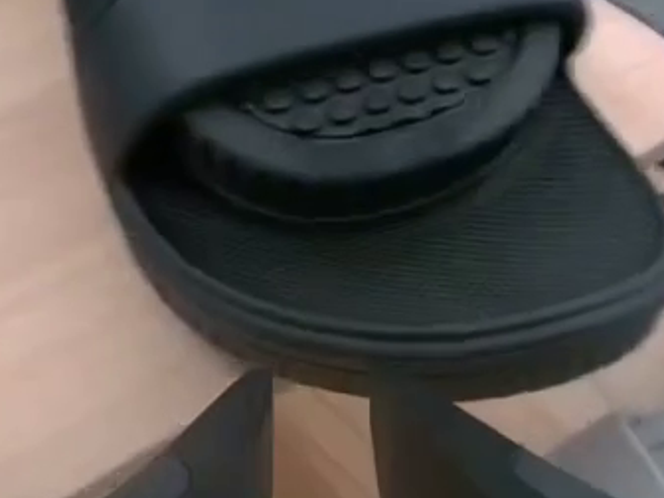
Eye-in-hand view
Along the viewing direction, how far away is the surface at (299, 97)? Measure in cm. 13 centimetres
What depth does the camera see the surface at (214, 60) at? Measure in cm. 12 centimetres
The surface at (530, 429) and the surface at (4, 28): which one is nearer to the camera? The surface at (4, 28)
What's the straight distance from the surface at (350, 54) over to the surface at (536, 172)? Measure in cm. 5 centimetres
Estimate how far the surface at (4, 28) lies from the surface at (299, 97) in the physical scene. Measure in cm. 14 centimetres
